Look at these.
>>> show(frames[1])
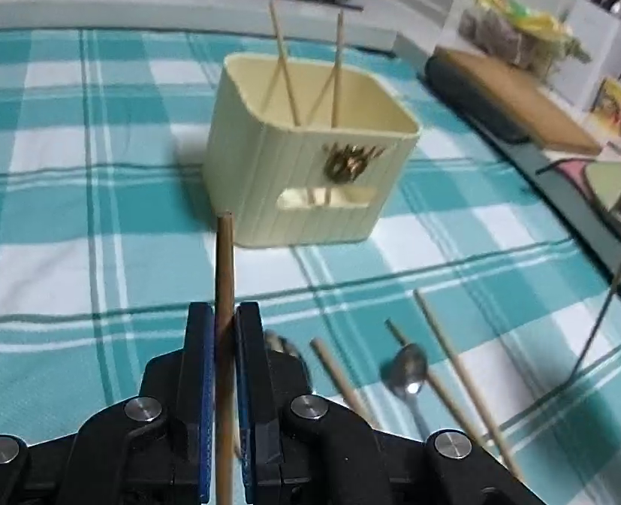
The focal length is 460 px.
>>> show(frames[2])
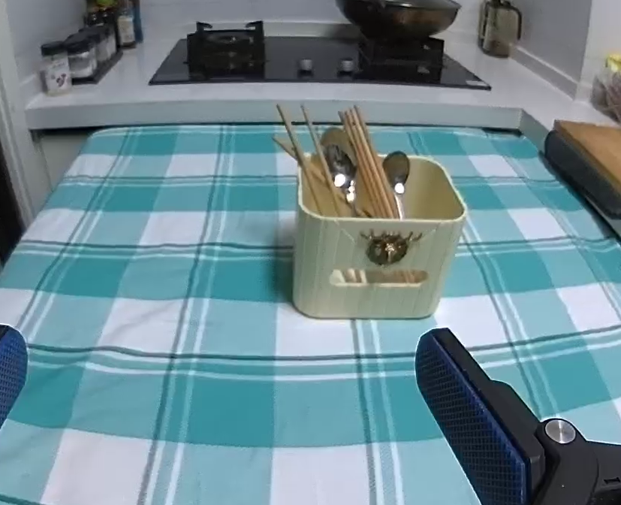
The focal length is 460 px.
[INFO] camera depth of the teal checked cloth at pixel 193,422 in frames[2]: 36.9 centimeters
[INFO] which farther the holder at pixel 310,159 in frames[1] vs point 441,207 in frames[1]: Point 441,207 in frames[1]
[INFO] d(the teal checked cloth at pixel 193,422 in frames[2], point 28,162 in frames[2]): 71.9 centimeters
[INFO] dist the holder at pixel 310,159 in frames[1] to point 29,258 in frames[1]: 23.4 centimeters
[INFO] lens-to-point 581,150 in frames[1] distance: 68.2 centimeters
